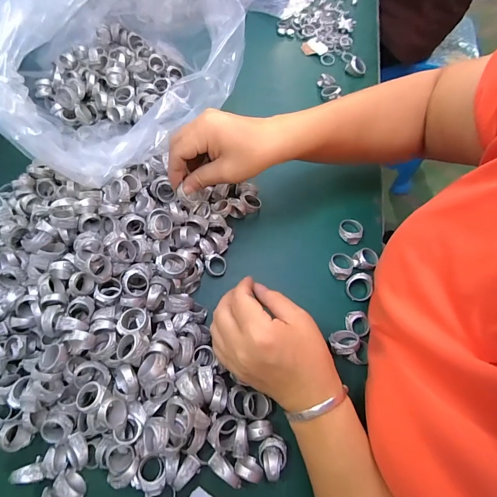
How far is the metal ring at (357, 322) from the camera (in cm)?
32.6
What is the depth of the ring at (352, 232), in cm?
37.7
